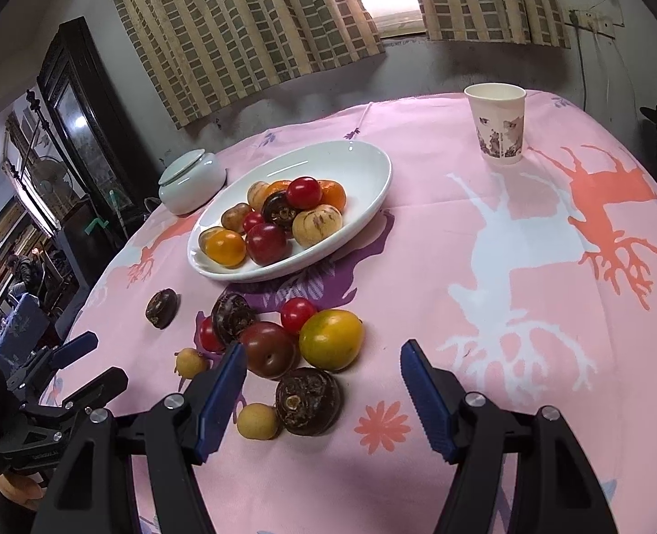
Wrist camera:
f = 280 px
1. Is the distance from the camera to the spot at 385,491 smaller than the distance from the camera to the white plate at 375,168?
Yes
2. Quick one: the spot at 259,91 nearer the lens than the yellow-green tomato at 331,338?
No
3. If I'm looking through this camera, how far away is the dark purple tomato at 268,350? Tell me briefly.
From the lens, the dark purple tomato at 268,350 is about 172 millimeters away.
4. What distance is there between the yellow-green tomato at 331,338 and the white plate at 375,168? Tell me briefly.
From the yellow-green tomato at 331,338 to the white plate at 375,168 it is 213 millimeters.
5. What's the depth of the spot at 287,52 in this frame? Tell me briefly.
The estimated depth of the spot at 287,52 from the camera is 648 millimeters.
